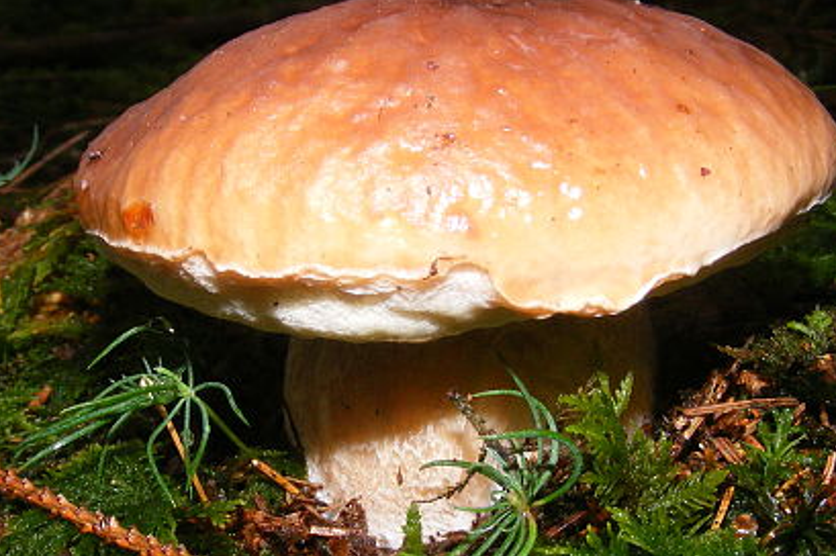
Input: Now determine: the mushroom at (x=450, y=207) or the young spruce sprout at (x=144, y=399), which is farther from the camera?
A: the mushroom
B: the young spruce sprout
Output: B
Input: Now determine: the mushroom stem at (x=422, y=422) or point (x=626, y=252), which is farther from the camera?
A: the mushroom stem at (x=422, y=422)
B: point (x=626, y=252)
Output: A
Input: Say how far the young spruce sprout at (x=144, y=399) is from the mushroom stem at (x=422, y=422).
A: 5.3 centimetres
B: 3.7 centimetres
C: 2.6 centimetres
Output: A
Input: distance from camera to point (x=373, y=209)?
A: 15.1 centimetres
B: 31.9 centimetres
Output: A
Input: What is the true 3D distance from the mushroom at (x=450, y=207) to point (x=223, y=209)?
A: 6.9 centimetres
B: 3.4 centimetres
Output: B
